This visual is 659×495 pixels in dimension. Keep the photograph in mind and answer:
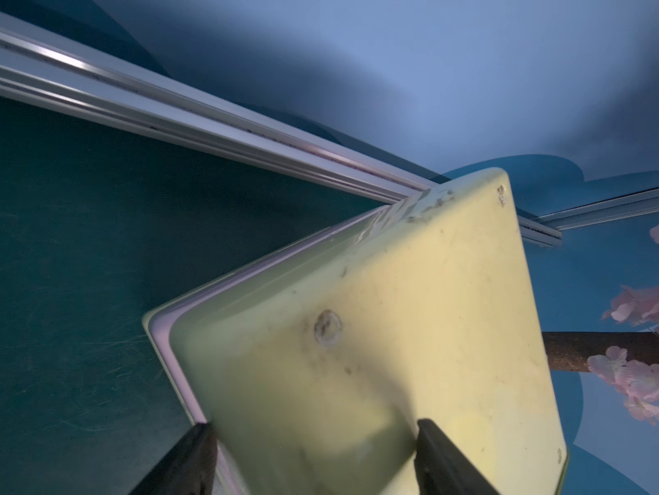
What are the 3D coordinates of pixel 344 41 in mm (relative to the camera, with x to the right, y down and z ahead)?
(11, -151, 224)

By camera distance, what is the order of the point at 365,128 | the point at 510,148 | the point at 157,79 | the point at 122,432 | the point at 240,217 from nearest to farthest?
the point at 157,79
the point at 122,432
the point at 240,217
the point at 365,128
the point at 510,148

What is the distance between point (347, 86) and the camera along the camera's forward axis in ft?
0.878

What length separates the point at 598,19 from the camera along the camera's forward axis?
8.73 inches

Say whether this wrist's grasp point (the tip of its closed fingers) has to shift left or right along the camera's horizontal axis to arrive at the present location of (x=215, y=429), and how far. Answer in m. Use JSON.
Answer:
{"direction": "left", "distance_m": 0.029}

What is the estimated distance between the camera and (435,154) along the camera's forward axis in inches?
15.30

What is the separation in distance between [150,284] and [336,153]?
0.697 feet

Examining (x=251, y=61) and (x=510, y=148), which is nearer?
(x=251, y=61)

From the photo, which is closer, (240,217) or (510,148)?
(240,217)

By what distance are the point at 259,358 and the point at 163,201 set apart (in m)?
0.246

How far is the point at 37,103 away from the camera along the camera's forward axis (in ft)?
0.560

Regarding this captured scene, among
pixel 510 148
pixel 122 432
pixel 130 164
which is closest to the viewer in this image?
pixel 122 432

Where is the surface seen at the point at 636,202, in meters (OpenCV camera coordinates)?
(0.580, -0.079, 0.555)

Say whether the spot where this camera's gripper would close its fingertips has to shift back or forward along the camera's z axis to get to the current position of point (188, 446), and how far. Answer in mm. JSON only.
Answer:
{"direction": "back", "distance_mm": 18}

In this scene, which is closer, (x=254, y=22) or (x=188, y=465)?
(x=188, y=465)

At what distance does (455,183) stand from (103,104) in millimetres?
222

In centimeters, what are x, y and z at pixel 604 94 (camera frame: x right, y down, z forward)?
(27.5, -14.4, 29.6)

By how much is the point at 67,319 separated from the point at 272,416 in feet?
0.777

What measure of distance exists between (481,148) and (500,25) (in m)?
0.177

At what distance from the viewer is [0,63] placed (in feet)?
0.488

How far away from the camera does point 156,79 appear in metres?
0.189

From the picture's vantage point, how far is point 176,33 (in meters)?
0.210

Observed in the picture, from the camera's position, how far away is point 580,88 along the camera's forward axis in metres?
0.286

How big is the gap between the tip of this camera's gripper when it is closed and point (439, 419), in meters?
0.046

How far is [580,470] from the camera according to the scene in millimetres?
597

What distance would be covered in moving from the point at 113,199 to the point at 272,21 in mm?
189

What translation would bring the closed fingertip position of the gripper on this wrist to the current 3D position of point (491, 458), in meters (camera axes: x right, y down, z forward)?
(0.077, 0.035, 0.032)
